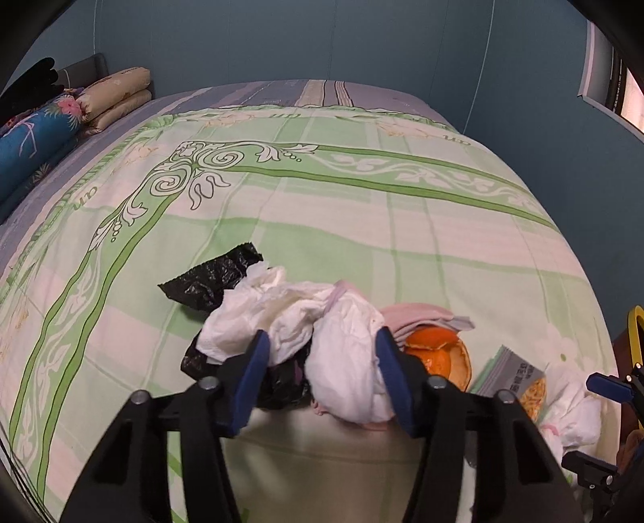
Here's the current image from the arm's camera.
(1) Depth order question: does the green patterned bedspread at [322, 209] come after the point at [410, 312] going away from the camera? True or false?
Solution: True
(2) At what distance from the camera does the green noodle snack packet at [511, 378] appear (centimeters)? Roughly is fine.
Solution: Its depth is about 10cm.
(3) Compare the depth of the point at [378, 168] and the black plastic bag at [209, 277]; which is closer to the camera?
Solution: I'd say the black plastic bag at [209, 277].
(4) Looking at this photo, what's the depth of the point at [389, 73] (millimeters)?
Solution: About 999mm from the camera.
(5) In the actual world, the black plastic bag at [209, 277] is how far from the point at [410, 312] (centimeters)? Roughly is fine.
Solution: Approximately 14cm.
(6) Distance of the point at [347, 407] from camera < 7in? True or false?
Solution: True
